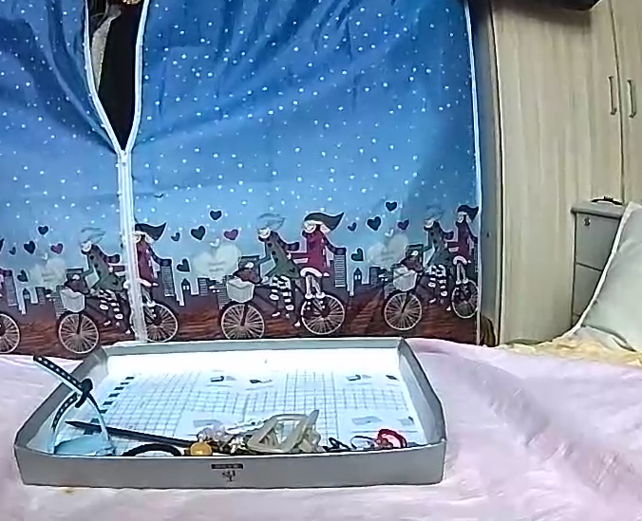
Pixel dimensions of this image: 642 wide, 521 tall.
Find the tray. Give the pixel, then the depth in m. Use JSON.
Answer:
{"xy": [121, 469], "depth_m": 0.413}

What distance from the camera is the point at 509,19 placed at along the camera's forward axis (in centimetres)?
131.4

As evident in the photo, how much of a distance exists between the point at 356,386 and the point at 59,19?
3.568 ft

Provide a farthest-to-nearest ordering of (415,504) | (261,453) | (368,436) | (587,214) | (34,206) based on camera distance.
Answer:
(587,214), (34,206), (368,436), (261,453), (415,504)

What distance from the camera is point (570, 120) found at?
4.454 feet

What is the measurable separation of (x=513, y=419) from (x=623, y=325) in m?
0.498

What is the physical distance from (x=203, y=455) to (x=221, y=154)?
87.0cm

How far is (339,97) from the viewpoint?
1.222 m

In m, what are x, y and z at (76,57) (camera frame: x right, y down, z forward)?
(-0.526, -0.478, 1.179)

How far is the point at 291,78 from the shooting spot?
1.222 meters

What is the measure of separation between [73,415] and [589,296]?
1225 millimetres

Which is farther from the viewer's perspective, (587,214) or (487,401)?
(587,214)

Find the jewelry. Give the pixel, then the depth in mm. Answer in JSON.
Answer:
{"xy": [273, 437], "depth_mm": 455}

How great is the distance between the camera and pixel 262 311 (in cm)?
126.0

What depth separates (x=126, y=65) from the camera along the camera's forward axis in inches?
47.47

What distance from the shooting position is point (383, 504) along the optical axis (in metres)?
0.387

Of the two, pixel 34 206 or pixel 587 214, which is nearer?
pixel 34 206

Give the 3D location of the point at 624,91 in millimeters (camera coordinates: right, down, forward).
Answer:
(799, -478, 1357)

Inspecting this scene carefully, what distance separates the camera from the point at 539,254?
1.402m

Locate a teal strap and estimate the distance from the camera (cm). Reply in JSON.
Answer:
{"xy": [80, 393], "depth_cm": 56.6}
